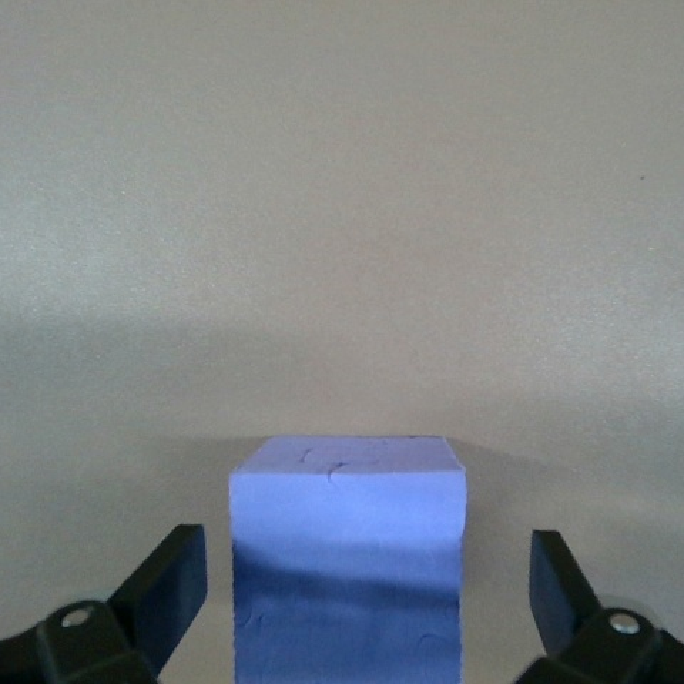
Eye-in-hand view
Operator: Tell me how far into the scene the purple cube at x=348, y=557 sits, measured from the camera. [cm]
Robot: 14 cm
